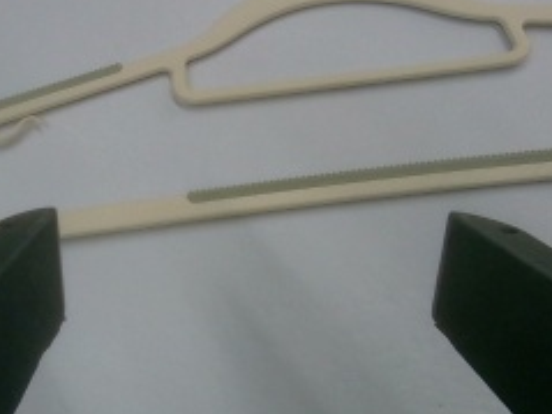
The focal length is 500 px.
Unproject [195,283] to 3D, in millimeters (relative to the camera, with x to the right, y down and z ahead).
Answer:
(-31, 28, 186)

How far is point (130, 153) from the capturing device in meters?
0.21

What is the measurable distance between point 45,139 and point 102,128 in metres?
0.03

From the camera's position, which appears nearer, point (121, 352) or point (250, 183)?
point (121, 352)

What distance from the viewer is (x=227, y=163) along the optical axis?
0.685 feet

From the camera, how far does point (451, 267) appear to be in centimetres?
10.0

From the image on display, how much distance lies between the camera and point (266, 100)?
223mm

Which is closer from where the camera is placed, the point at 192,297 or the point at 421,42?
the point at 192,297

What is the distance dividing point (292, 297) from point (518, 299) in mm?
106

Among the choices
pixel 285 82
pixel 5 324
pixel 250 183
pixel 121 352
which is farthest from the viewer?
pixel 285 82

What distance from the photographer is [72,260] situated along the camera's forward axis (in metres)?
0.19

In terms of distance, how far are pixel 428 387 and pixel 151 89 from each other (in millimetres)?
164

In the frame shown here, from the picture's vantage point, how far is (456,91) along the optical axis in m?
0.23

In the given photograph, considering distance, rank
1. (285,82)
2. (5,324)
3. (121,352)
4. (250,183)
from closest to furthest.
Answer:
(5,324) → (121,352) → (250,183) → (285,82)

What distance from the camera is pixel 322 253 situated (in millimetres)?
193

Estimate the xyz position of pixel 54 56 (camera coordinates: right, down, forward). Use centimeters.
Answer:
(-10.9, -7.4, 23.3)

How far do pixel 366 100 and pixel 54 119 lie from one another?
5.48 inches

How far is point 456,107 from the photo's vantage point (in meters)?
0.22

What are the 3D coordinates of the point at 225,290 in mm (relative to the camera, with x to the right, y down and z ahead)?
(-19, 31, 185)

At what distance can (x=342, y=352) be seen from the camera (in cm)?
17.7

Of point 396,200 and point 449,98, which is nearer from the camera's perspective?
point 396,200

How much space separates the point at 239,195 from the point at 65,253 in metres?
0.07

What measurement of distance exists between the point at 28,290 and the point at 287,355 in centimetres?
11.4
